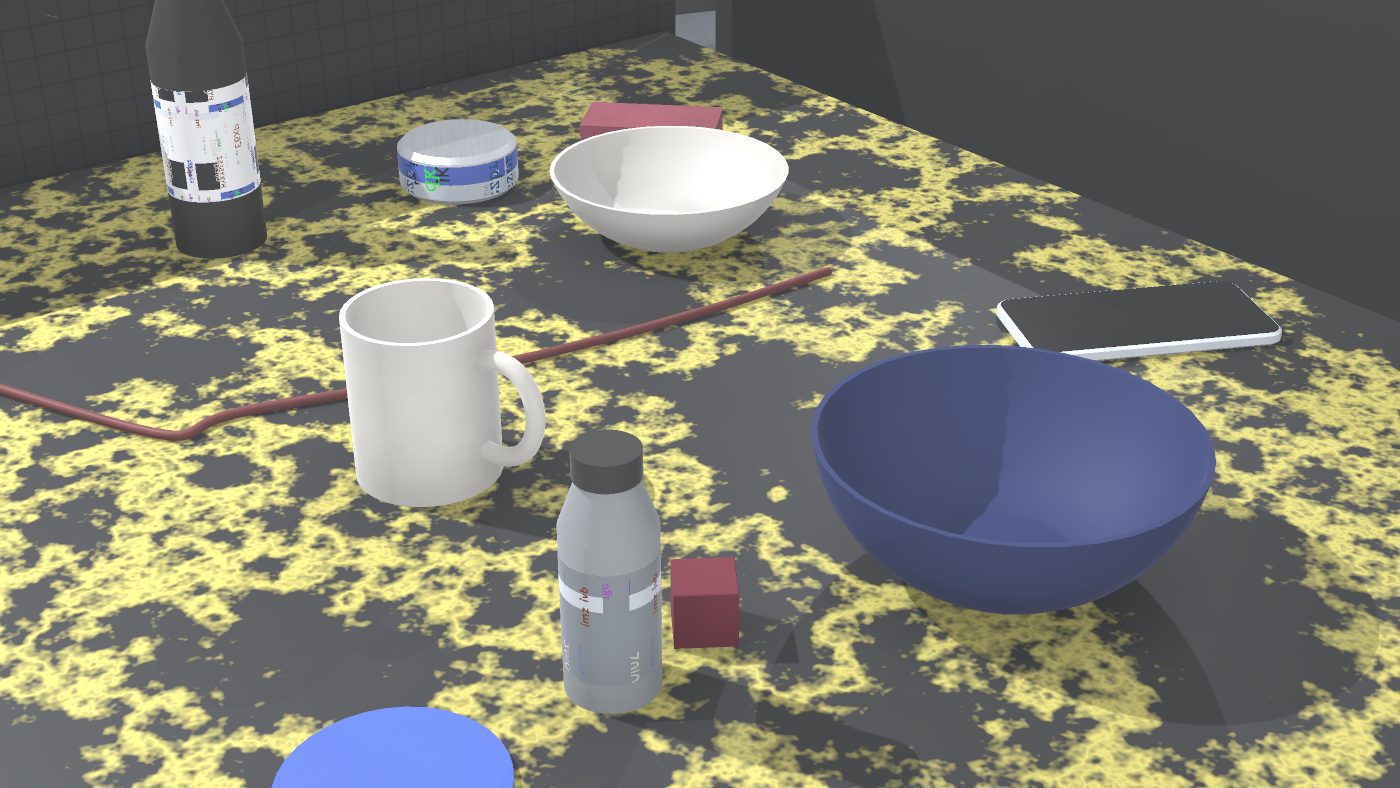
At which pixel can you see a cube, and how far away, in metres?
[704, 602], 0.801 metres

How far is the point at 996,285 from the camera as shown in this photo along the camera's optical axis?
3.767 feet

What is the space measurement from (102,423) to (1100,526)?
21.18 inches

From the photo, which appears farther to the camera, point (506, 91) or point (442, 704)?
point (506, 91)

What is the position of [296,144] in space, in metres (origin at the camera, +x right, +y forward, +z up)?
(-0.307, 1.368, 0.190)

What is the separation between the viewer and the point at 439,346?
0.88 m

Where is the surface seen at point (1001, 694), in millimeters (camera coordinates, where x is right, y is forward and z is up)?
(132, 784, -131)

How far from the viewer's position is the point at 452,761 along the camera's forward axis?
739 mm

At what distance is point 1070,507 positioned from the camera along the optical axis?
900mm

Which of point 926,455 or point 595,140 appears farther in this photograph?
point 595,140

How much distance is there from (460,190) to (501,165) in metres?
0.03

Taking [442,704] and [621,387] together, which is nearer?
[442,704]

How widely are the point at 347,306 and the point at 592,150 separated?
1.232 feet

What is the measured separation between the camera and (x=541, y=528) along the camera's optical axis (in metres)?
0.90

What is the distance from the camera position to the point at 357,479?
0.94 meters

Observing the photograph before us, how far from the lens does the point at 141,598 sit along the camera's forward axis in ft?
2.78

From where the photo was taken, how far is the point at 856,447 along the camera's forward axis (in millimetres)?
893

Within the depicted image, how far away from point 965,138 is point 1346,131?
1.156 ft

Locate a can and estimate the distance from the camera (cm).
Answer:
(457, 161), 124.8 cm
